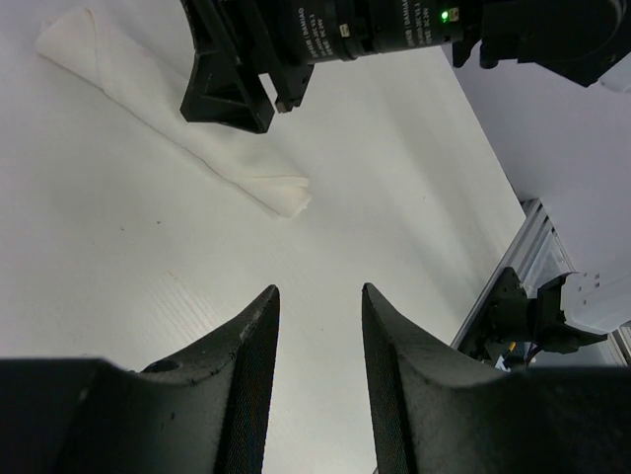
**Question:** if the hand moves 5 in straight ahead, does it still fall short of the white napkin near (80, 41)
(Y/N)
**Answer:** Y

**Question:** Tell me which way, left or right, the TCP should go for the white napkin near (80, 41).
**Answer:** left

